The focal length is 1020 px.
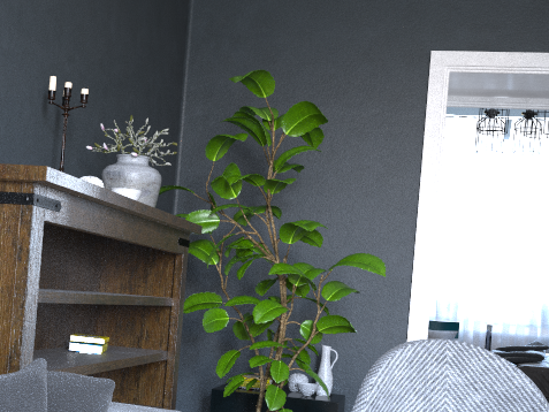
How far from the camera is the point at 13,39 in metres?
3.48

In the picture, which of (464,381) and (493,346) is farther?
(493,346)

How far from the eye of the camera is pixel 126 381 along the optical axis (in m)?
4.38

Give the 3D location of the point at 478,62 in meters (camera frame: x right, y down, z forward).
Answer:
(1.07, -0.75, 5.68)

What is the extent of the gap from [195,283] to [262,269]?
40cm

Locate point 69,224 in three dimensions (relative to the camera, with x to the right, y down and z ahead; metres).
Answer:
(-0.59, 0.05, 2.91)

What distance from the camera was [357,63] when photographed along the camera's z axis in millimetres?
5806

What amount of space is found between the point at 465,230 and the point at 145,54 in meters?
5.63

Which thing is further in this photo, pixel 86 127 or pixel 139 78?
pixel 139 78

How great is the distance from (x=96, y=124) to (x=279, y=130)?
63.9 inches

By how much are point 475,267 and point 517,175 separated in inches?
37.3

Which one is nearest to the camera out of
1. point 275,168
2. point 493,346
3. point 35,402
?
point 35,402

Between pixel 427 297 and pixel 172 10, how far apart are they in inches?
81.4

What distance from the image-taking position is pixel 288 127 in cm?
466

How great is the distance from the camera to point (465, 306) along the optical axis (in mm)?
10001

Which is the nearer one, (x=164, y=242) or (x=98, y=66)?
(x=164, y=242)

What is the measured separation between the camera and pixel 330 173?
576 cm

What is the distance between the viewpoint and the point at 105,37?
4478 millimetres

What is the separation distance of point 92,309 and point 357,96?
2.16 metres

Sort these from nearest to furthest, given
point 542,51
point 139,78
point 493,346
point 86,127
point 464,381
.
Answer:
point 464,381 < point 86,127 < point 139,78 < point 542,51 < point 493,346

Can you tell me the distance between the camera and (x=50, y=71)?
12.6 feet

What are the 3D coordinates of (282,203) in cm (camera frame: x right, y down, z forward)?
(4, -1, 578)

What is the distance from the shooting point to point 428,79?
18.8ft
